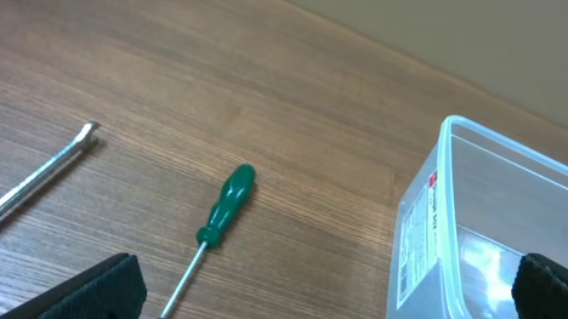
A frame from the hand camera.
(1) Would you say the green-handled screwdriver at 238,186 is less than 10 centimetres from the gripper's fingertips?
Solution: No.
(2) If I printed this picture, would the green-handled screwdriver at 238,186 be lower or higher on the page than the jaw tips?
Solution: Higher.
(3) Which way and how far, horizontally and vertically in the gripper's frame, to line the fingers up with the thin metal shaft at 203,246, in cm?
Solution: 8.1 centimetres to the left, then 10.1 centimetres down.
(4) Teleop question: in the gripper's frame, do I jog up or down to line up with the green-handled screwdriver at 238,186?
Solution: Down.
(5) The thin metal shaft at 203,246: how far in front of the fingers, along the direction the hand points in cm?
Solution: About 12.0 centimetres.
